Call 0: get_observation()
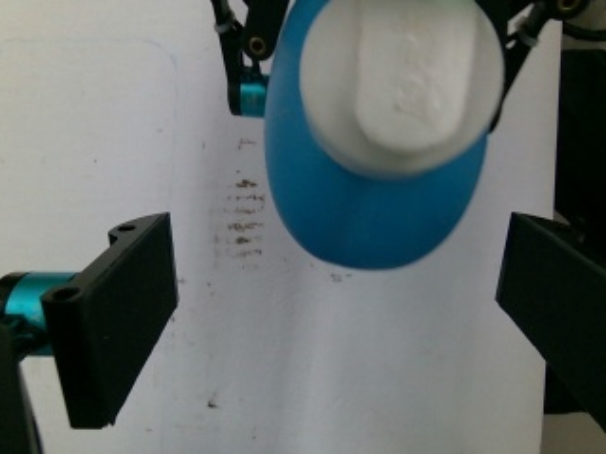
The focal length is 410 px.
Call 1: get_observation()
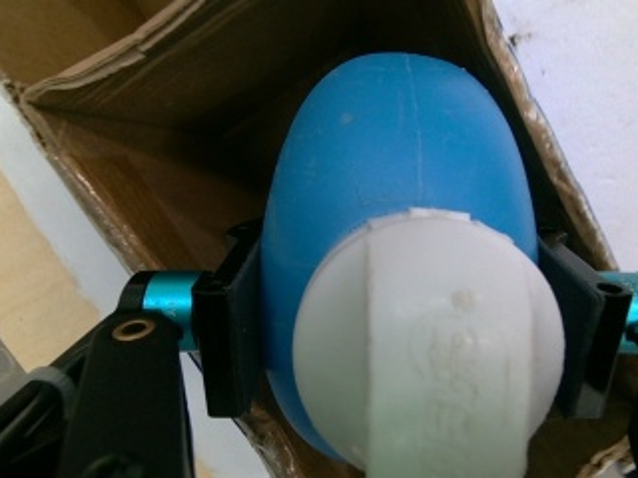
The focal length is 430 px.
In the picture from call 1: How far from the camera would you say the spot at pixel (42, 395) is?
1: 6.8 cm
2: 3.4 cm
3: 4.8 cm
1
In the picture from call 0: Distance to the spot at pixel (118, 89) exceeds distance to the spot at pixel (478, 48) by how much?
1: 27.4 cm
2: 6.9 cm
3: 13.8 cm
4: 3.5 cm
1
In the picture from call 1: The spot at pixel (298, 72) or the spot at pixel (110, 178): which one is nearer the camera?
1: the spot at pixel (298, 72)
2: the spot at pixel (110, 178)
2
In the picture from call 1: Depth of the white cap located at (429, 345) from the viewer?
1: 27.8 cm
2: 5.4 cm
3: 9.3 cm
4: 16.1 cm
2
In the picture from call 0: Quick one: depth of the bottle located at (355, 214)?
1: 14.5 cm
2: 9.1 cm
2
